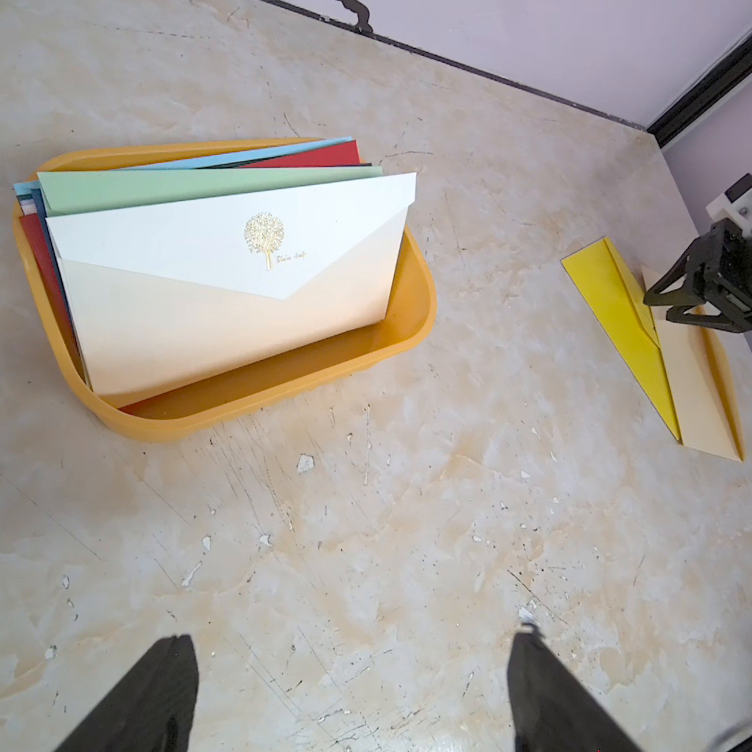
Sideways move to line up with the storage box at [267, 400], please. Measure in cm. 4.2 cm left
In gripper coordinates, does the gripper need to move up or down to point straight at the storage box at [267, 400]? down
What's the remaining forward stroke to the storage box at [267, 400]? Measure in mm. 176 mm
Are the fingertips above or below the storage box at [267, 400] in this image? below
